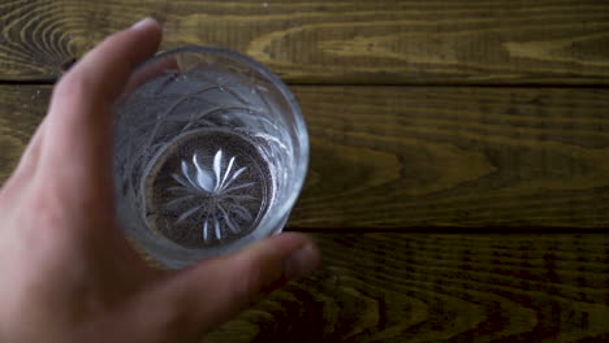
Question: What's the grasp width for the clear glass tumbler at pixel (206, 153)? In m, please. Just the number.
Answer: 0.085

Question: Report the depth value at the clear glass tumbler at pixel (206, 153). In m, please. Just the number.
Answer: 0.338

